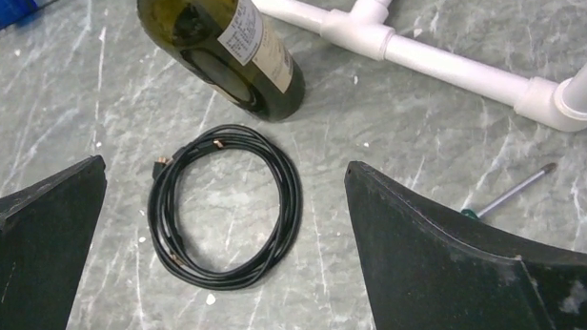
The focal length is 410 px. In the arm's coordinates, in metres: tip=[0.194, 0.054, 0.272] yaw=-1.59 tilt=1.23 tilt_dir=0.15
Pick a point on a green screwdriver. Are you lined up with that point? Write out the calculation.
Green screwdriver: at (550, 167)
Spot straight below the gripper: (358, 219)
Error right in the picture ~ 0.154 m
Error up in the picture ~ 0.035 m
Picture right, in the arm's axes = (cos(yaw), sin(yaw)) = (cos(-1.59), sin(-1.59)) = (-0.019, -1.000)
Picture up, in the arm's axes = (-sin(yaw), cos(yaw)) = (1.000, -0.019)
Move = error right * picture right + error up * picture up = 0.154 * (-0.019, -1.000) + 0.035 * (1.000, -0.019) = (0.032, -0.155) m
Goal = tip + move = (0.194, 0.054) + (0.032, -0.155) = (0.226, -0.101) m
Distance to move = sqrt(0.032**2 + (-0.155)**2) = 0.158 m
Lined up (within 0.02 m)? 0.158 >= 0.02, so no
